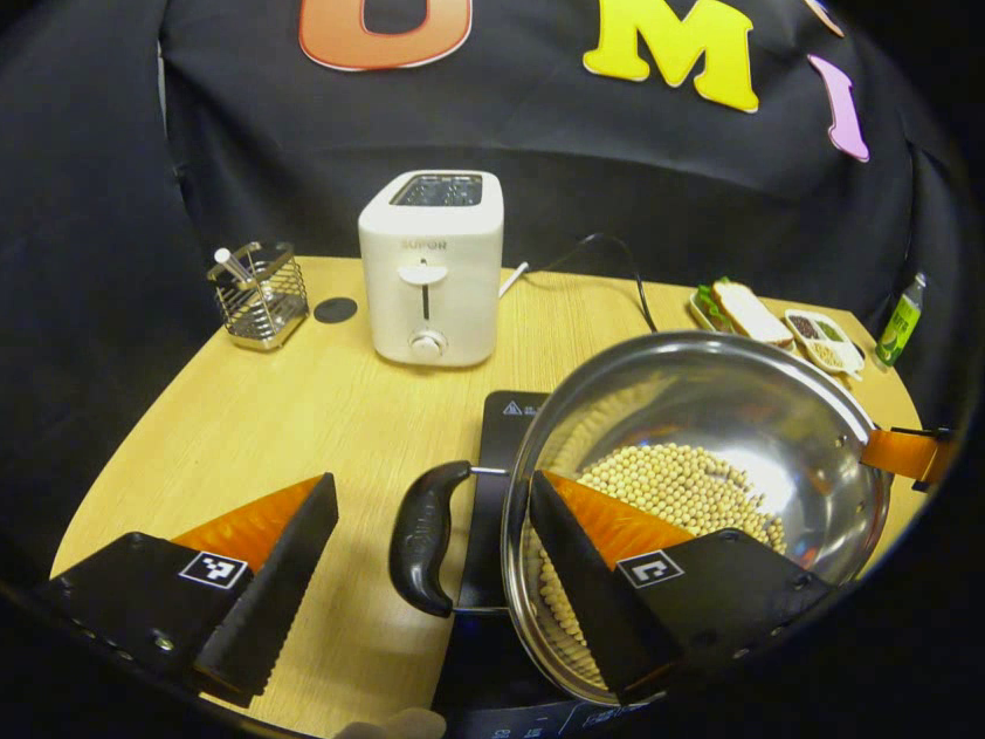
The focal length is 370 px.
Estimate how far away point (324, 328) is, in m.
0.396
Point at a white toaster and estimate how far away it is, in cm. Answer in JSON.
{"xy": [431, 220], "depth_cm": 26.5}
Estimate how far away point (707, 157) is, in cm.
43.7
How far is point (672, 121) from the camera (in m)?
0.417
